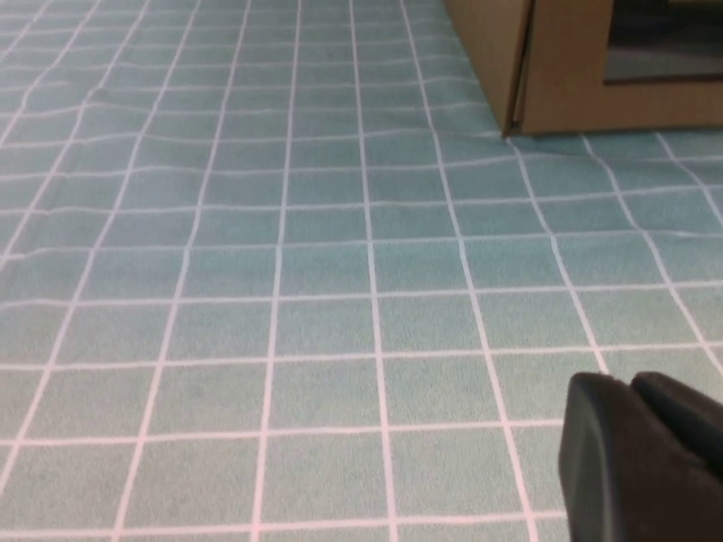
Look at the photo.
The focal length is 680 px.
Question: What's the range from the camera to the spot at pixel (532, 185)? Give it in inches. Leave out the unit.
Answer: 15.4

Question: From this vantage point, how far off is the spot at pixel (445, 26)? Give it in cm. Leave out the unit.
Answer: 56.9

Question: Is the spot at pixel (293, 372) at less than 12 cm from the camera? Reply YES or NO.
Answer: NO.

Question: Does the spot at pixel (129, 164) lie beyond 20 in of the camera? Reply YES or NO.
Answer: NO.

